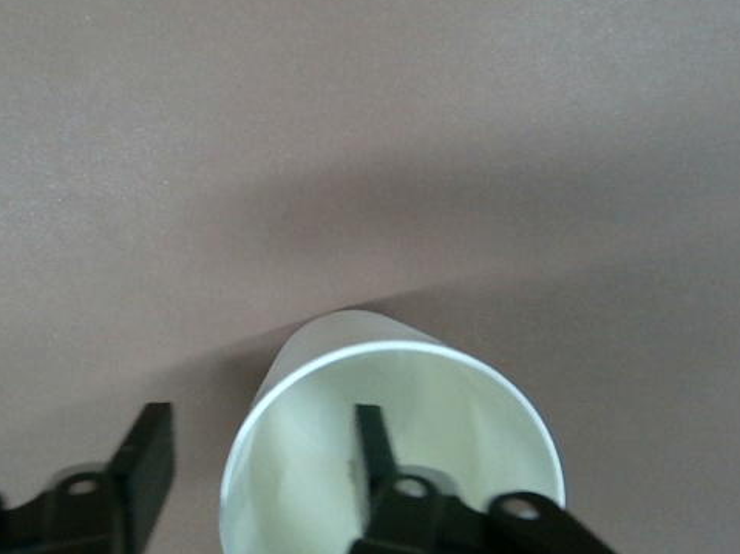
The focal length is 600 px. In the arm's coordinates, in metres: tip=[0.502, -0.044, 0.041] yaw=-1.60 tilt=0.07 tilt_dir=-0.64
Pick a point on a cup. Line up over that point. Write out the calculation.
Cup: at (459, 420)
Going straight down, the gripper lands at: (261, 452)
Error right in the image ≈ 0.062 m
Error up in the image ≈ 0.001 m
Image right, in the arm's axes = (cos(yaw), sin(yaw)) = (cos(-1.60), sin(-1.60)) = (-0.029, -1.000)
Image up, in the arm's axes = (-sin(yaw), cos(yaw)) = (1.000, -0.029)
Move = error right · image right + error up · image up = 0.062 · (-0.029, -1.000) + 0.001 · (1.000, -0.029) = (-0.001, -0.062) m
Goal = tip + move = (0.502, -0.044) + (-0.001, -0.062) = (0.501, -0.106) m
Length of the move = √((-0.001)² + (-0.062)²) = 0.062 m
Lined up before the move (within 0.02 m)? 0.062 ≥ 0.02, so no
